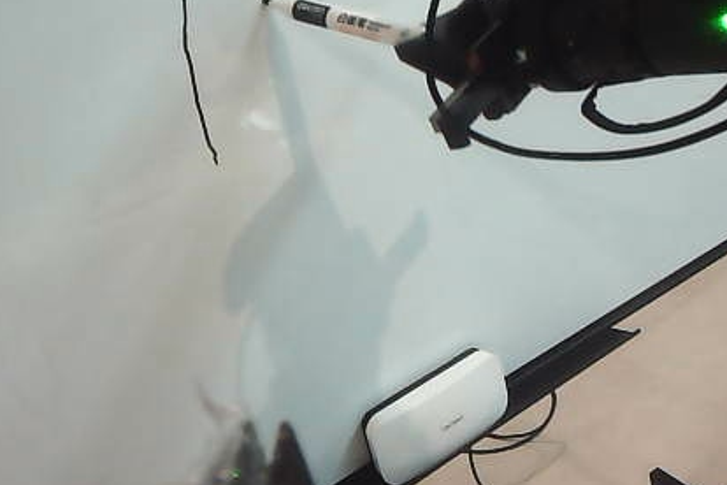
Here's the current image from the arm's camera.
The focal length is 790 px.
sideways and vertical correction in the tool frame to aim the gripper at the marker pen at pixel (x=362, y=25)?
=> Right: 0.019 m; down: 0.101 m
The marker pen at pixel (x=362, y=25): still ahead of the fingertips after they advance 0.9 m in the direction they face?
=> No
